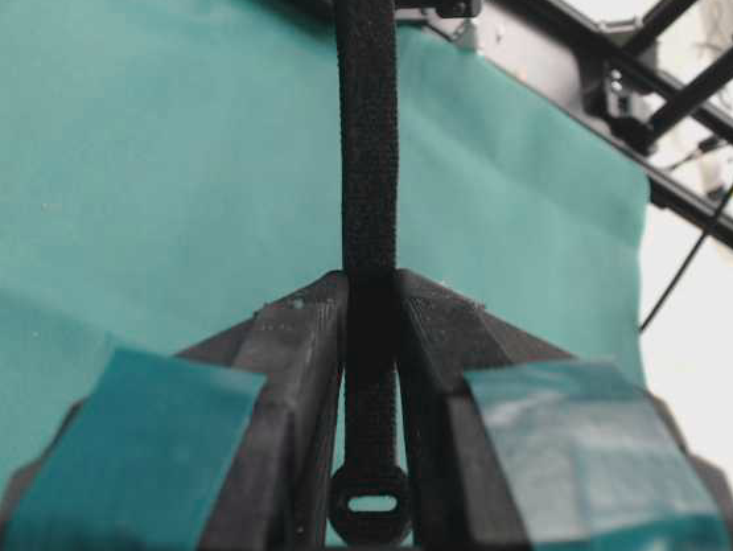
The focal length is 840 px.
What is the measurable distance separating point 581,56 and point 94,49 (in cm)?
59.8

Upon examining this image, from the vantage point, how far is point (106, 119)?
0.480 m

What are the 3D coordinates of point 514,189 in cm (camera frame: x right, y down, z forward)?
(11.7, -6.8, 66.7)

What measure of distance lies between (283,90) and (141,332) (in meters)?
0.235

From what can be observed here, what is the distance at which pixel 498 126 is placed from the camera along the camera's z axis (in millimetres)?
695

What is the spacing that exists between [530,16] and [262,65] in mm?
437

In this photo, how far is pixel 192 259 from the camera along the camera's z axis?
0.457m

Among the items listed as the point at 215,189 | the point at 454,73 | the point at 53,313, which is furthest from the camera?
the point at 454,73

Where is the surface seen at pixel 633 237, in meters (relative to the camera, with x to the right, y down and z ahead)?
(0.230, -0.033, 0.731)

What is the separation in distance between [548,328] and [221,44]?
0.300 m

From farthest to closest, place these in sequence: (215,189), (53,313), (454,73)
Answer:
(454,73) > (215,189) > (53,313)

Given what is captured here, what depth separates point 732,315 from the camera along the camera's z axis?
766mm

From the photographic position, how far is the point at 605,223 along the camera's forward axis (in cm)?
71.5

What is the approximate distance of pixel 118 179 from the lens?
1.513 feet

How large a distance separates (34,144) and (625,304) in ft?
1.481

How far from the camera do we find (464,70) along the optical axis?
0.703 meters

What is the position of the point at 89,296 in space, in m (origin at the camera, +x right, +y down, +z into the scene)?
(-0.137, 0.010, 0.411)

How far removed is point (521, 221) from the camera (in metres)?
0.647

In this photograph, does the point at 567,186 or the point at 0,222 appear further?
the point at 567,186

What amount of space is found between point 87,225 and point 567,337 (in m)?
0.337

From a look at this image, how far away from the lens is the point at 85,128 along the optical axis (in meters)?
0.468

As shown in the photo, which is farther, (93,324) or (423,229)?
(423,229)
